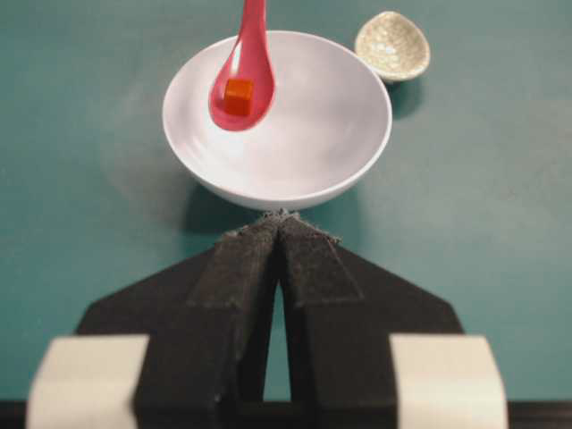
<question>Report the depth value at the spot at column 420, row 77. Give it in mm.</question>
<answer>about 359 mm</answer>
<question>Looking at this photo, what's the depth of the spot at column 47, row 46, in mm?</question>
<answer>about 368 mm</answer>
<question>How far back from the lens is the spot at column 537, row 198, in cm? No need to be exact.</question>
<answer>about 31 cm</answer>
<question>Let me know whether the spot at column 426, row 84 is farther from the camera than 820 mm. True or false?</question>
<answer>false</answer>
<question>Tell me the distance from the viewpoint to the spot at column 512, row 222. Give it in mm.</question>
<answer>about 301 mm</answer>
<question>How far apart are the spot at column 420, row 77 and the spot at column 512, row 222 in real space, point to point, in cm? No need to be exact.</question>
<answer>about 11 cm</answer>
